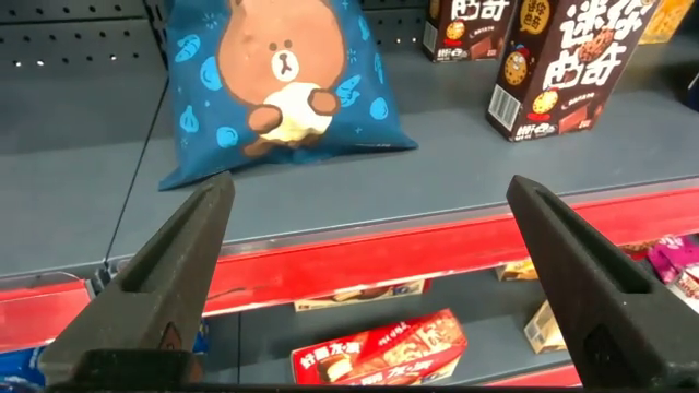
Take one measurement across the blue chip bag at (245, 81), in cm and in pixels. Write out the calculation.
Physical span ≈ 15.2 cm
Edges: (172, 94), (381, 59)
Apparent span = sqrt((381 - 172)^2 + (94 - 59)^2) = 212 px
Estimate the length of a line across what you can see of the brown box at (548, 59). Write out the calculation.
Physical span ≈ 10.0 cm
Edges: (505, 47), (617, 80)
Apparent span = sqrt((617 - 505)^2 + (80 - 47)^2) = 117 px
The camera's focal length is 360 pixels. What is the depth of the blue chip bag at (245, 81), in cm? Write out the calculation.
Depth = focal length * physical span / apparent span = 360 * 15.2 / 212 = 25.8 cm
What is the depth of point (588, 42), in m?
0.27
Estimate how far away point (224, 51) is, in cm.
22.6
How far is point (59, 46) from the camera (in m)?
0.38
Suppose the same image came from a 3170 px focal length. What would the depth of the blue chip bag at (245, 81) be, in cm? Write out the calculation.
Depth = focal length * physical span / apparent span = 3170 * 15.2 / 212 = 227.3 cm
